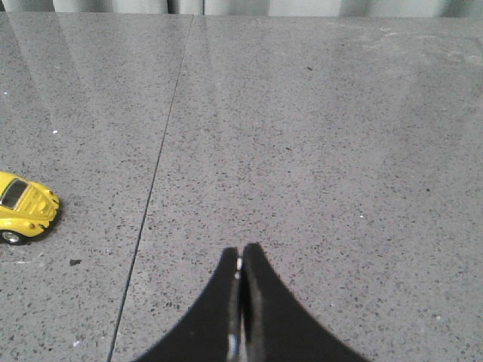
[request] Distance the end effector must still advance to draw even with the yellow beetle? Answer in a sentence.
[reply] For the fingertips to be even with the yellow beetle, the arm must advance 14.5 centimeters.
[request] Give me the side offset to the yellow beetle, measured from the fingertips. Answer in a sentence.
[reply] In the left-right direction, the yellow beetle is displaced from the claw by 15.5 centimeters to the left.
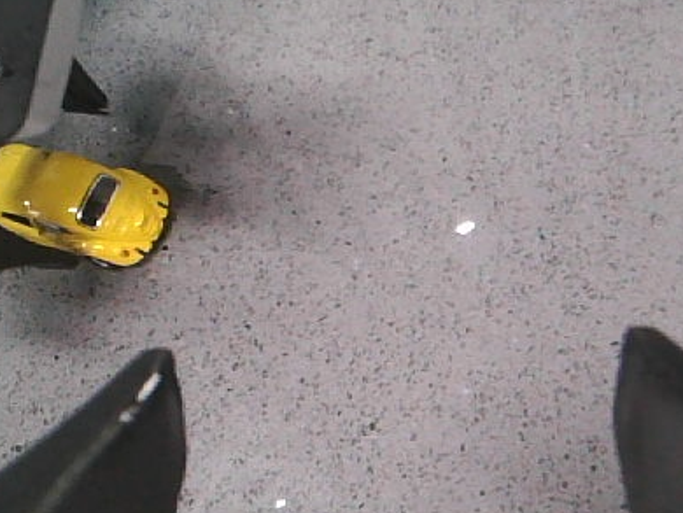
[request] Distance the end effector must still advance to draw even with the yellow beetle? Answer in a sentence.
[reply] For the fingertips to be even with the yellow beetle, the arm must advance 26.5 centimeters.
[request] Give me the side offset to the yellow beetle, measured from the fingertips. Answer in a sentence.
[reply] In the left-right direction, the yellow beetle is displaced from the claw by 15.1 centimeters to the left.
